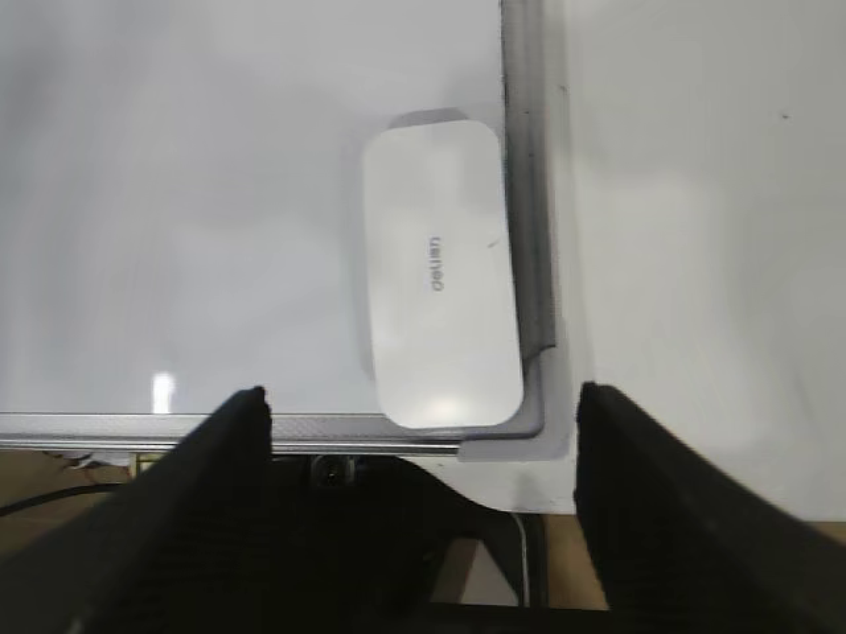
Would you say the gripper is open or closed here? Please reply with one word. Open
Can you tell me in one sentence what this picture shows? A white rounded rectangular object with a small logo rests on the corner of a metal-framed whiteboard, with two dark gripper fingers reaching in from the bottom of the view.
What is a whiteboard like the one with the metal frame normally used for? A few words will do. Writing and drawing with markers
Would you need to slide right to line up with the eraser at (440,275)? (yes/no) yes
